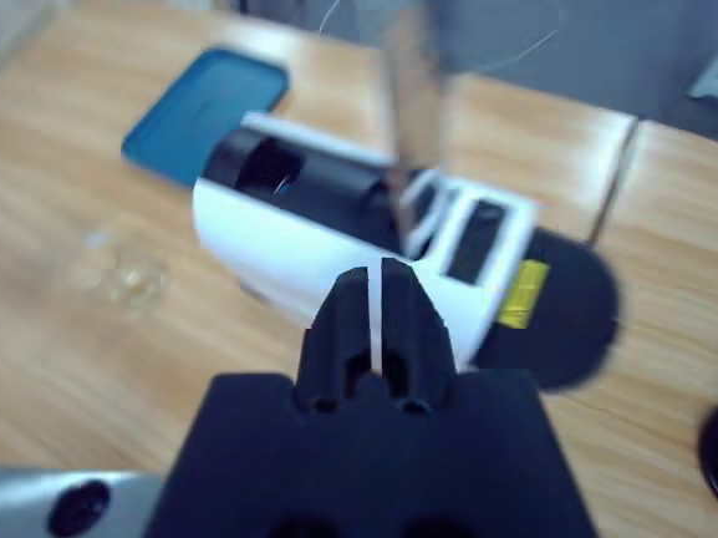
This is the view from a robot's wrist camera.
Where along the depth axis is the surface at (650, 416), counting from the camera (m)?

0.328 meters

What's the spatial distance between the surface at (578, 49) and the surface at (525, 54) (m)?

0.218 meters

please estimate depth for the surface at (525, 54)
In m, please.

1.585 meters

Can you tell how far the surface at (615, 465) is from the camera (m)?

0.316 meters

So how far is the surface at (650, 416) from the surface at (97, 421) (m)?

0.558 meters

How far is the surface at (85, 303) from where the picture was taken (m)?

0.458 meters

